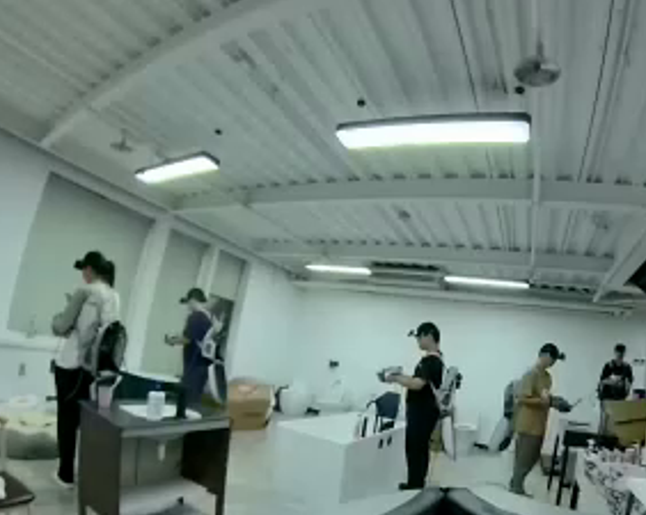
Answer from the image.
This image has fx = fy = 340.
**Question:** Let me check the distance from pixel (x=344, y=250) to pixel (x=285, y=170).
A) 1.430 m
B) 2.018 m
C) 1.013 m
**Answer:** B) 2.018 m

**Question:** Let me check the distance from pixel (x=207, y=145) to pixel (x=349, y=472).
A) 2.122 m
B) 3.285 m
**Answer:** B) 3.285 m

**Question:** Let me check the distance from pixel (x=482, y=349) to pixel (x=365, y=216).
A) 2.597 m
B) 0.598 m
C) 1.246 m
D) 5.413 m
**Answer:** A) 2.597 m

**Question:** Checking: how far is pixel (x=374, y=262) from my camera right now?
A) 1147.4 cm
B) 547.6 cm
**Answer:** B) 547.6 cm

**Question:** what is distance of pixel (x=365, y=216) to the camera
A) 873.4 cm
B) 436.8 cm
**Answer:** B) 436.8 cm

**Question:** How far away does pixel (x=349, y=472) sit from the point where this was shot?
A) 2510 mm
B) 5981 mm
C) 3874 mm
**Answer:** A) 2510 mm

